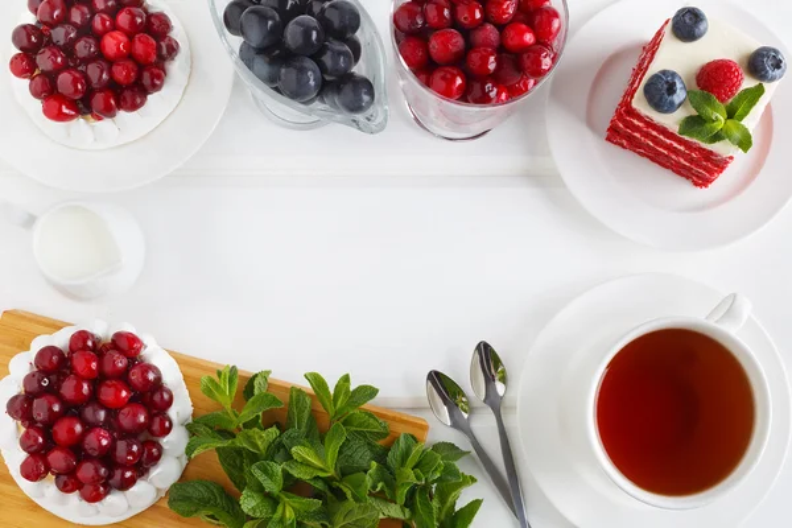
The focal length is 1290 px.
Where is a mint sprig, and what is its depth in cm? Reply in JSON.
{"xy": [721, 118], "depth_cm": 63.1}
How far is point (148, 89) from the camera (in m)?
0.660
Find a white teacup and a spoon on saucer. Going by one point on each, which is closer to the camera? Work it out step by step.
White teacup: pixel (753, 371), depth ≈ 61.1 cm
Spoon on saucer: pixel (458, 420), depth ≈ 67.4 cm
Compare the depths: 61.1 < 67.4
Answer: white teacup
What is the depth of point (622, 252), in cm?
68.8
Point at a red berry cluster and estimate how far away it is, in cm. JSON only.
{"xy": [91, 415], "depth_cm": 61.5}
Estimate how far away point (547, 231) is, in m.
0.690
